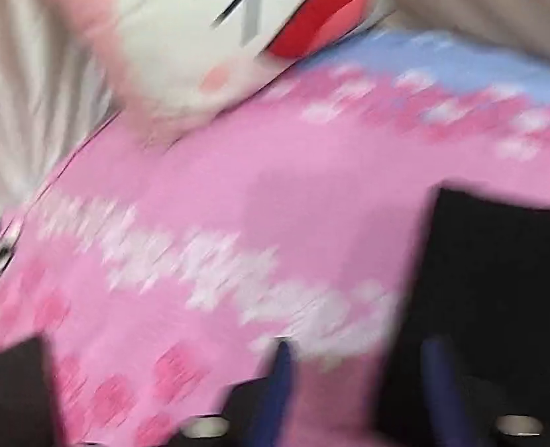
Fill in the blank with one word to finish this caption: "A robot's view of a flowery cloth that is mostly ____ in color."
Pink
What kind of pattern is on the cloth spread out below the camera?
It has a floral pattern with bands of white flowers and some darker pink ones.
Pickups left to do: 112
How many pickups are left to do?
There are 112 pickups left to do.
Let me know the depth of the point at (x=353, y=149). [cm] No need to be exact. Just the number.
35
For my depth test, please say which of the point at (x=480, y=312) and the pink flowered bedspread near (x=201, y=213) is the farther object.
pink flowered bedspread near (x=201, y=213)
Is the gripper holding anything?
No, it doesn't appear to be holding anything.
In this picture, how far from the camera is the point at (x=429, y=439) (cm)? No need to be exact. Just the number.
16
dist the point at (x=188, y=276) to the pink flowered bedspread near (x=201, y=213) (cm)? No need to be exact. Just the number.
6
